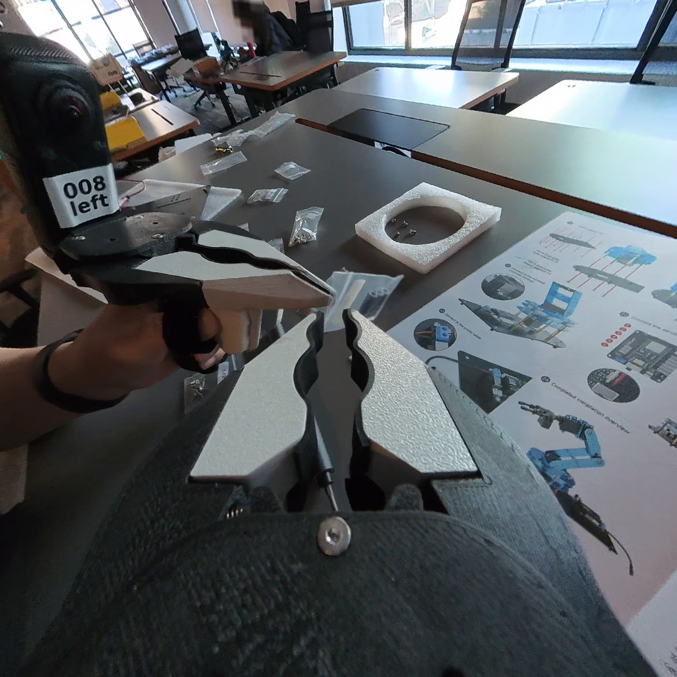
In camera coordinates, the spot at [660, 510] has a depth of 14.7 cm.
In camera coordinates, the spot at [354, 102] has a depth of 66.1 cm.
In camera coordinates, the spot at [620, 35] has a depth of 220.4 cm.
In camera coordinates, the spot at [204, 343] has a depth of 17.0 cm.
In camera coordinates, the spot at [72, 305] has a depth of 39.9 cm.
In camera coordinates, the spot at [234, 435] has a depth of 7.3 cm.
